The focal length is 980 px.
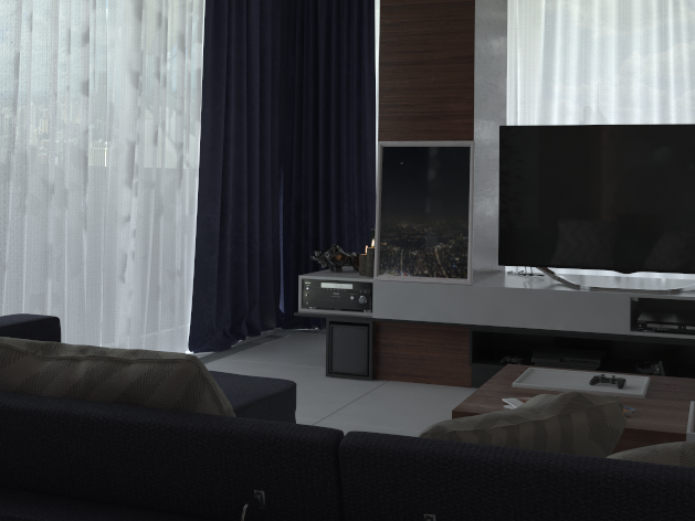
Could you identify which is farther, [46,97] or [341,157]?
[341,157]

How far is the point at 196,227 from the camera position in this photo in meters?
5.61

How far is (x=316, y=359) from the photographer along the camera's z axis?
5568mm

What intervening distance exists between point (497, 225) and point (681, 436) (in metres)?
2.77

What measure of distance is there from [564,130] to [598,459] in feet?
11.6

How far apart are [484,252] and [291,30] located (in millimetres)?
2426

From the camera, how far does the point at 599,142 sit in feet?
15.4

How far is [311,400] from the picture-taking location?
454 centimetres

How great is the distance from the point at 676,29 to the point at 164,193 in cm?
318

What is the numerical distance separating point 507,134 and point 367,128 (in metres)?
1.73

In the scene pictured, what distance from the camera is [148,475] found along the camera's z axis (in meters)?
1.64

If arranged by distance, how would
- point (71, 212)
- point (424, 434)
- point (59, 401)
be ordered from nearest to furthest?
point (424, 434) → point (59, 401) → point (71, 212)

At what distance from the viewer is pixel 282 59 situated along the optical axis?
660 centimetres

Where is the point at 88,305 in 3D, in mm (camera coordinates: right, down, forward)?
(-1240, 211, 4726)

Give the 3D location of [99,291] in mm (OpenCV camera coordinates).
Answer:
(-1203, 150, 4783)

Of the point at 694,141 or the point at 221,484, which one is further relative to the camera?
the point at 694,141

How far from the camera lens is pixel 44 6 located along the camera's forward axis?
4.24 m

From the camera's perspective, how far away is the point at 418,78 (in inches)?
190

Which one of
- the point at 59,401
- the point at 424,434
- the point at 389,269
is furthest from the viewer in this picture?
the point at 389,269

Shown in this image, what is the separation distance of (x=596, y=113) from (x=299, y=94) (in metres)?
1.97

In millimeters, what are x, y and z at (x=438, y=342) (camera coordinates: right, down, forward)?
(447, 402, 4897)

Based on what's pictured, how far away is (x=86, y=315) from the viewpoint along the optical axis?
4.71 metres
